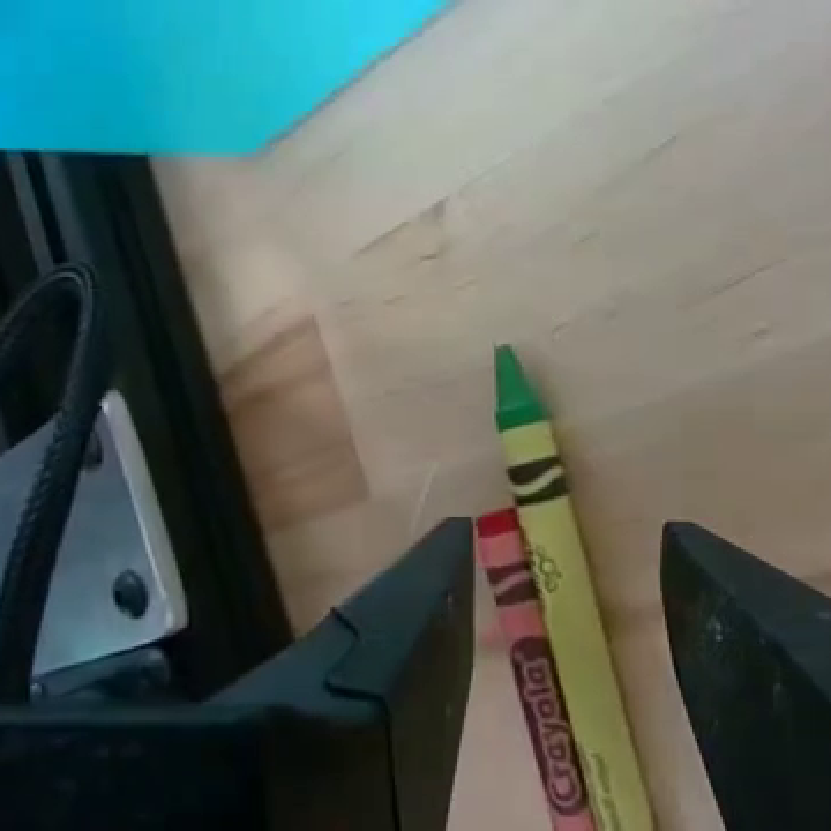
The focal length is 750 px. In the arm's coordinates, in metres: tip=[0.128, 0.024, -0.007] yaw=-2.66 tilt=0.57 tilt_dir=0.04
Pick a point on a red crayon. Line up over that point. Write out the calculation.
Red crayon: pixel (502, 573)
Spot straight below the gripper: (600, 535)
Error right in the image ≈ -0.015 m
Error up in the image ≈ -0.007 m
Image right, in the arm's axes = (cos(yaw), sin(yaw)) = (cos(-2.66), sin(-2.66)) = (-0.886, -0.463)
Image up, in the arm's axes = (-sin(yaw), cos(yaw)) = (0.463, -0.886)
Move = error right × image right + error up × image up = -0.015 × (-0.886, -0.463) + (-0.007) × (0.463, -0.886) = (0.010, 0.013) m
Goal = tip + move = (0.128, 0.024) + (0.010, 0.013) = (0.138, 0.037) m
Length of the move = √(0.010² + 0.013²) = 0.016 m
Already lined up (within 0.02 m)? 0.016 < 0.02, so yes
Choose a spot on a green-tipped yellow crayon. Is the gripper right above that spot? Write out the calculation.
Green-tipped yellow crayon: pixel (532, 483)
Spot straight below the gripper: (600, 535)
Error right in the image ≈ -0.009 m
Error up in the image ≈ 0.008 m
Image right, in the arm's axes = (cos(yaw), sin(yaw)) = (cos(-2.66), sin(-2.66)) = (-0.886, -0.463)
Image up, in the arm's axes = (-sin(yaw), cos(yaw)) = (0.463, -0.886)
Move = error right × image right + error up × image up = -0.009 × (-0.886, -0.463) + 0.008 × (0.463, -0.886) = (0.012, -0.003) m
Goal = tip + move = (0.128, 0.024) + (0.012, -0.003) = (0.140, 0.021) m
Length of the move = √(0.012² + (-0.003)²) = 0.012 m
Lined up (within 0.02 m)? 0.012 < 0.02, so yes
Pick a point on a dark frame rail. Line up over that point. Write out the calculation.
Dark frame rail: pixel (197, 532)
Spot straight below the gripper: (600, 535)
Error right in the image ≈ -0.082 m
Error up in the image ≈ -0.007 m
Image right, in the arm's axes = (cos(yaw), sin(yaw)) = (cos(-2.66), sin(-2.66)) = (-0.886, -0.463)
Image up, in the arm's axes = (-sin(yaw), cos(yaw)) = (0.463, -0.886)
Move = error right × image right + error up × image up = -0.082 × (-0.886, -0.463) + (-0.007) × (0.463, -0.886) = (0.069, 0.044) m
Goal = tip + move = (0.128, 0.024) + (0.069, 0.044) = (0.197, 0.068) m
Length of the move = √(0.069² + 0.044²) = 0.082 m
Already lined up (within 0.02 m)? 0.082 ≥ 0.02, so no
